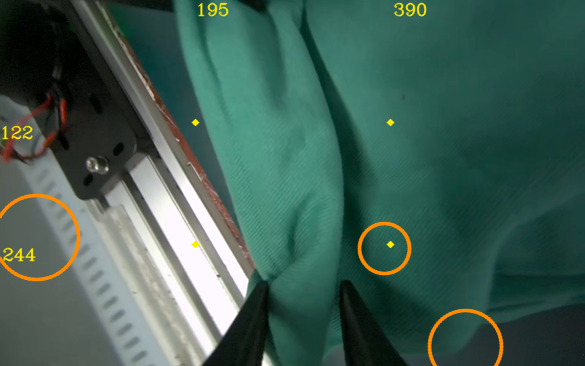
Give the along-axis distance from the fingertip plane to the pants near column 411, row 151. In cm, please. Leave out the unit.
2.9
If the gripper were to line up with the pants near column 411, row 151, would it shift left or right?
right
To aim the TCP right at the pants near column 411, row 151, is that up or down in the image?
up
